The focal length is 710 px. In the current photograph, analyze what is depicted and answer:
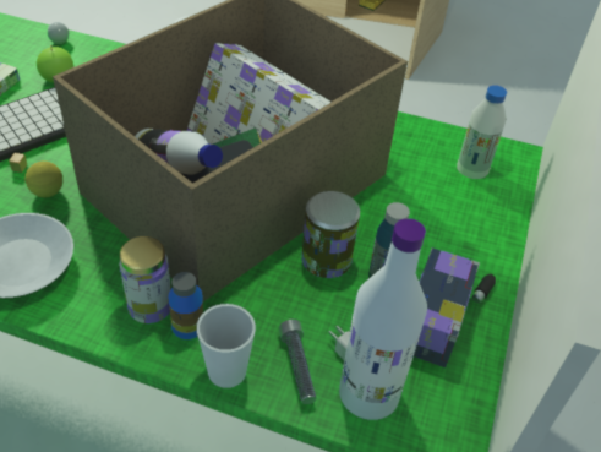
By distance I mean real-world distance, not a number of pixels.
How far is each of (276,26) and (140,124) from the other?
0.283 metres

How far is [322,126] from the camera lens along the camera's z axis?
963 mm

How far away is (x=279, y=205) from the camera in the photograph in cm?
99.5

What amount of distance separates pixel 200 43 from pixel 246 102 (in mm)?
130

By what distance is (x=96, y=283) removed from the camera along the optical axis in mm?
999

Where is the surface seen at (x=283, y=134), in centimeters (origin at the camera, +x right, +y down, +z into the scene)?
(-2.2, -11.7, 90.6)

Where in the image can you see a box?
[443, 304]

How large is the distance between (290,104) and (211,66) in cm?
17.1

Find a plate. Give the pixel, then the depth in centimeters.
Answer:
[15, 255], 102.0 centimeters

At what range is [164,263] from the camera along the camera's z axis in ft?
2.962

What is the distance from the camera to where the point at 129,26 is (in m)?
2.762

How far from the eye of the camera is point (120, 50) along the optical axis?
3.335 feet

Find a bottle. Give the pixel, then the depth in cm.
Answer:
(386, 328), 74.7 cm

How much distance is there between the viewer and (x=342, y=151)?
104.0cm

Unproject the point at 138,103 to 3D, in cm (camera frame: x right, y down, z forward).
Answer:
(-25.2, -19.1, 110.1)

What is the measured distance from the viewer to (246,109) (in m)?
1.095

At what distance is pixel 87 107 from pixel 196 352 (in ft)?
1.157
